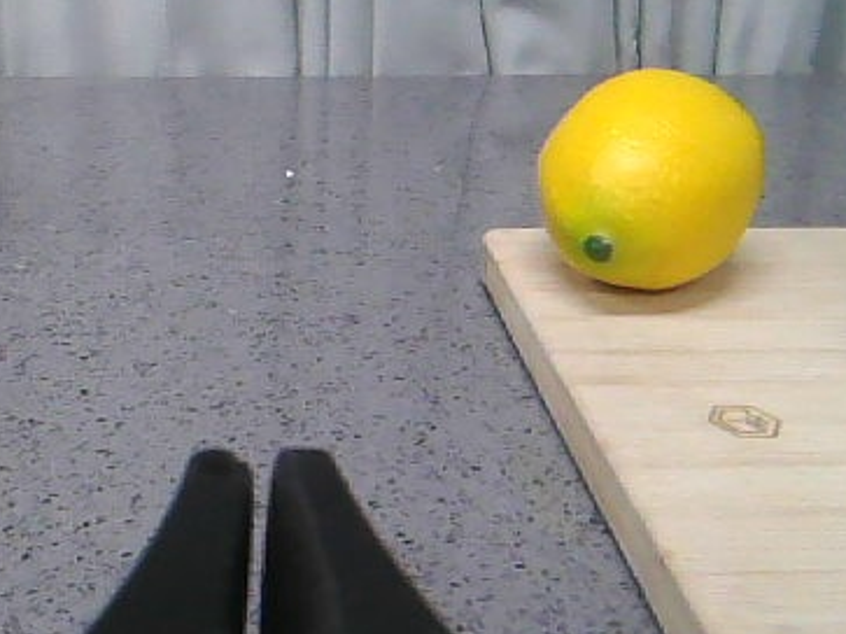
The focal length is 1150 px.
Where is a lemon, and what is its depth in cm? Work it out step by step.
Location: (651, 164)
Edge pixels: (539, 179), (763, 179)
Apparent size = 763 - 539 = 224 px
True size ≈ 6.7 cm
Depth = focal length · true size / apparent size = 1150 · 6.7 / 224 = 34.4 cm
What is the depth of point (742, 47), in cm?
73.9
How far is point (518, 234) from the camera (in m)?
0.416
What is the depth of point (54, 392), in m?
0.346
